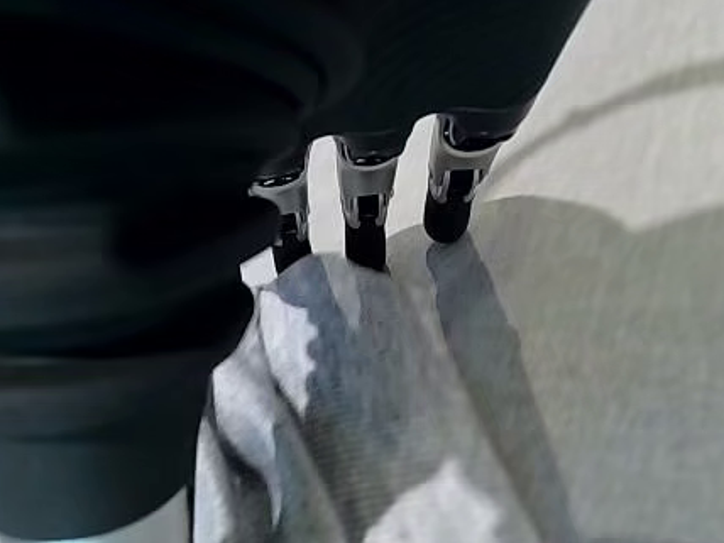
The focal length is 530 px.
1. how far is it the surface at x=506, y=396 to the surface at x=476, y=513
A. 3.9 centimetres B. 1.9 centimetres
A.
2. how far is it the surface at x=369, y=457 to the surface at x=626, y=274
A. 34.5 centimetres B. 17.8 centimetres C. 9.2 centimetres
C.
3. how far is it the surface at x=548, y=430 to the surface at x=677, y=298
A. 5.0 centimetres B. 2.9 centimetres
A.
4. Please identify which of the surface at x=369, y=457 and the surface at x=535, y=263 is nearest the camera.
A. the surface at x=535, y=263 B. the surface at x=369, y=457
B.
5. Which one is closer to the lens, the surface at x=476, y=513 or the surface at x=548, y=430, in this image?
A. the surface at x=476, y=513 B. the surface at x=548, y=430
A.
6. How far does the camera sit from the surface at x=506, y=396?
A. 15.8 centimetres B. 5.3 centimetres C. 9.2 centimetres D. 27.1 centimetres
A.
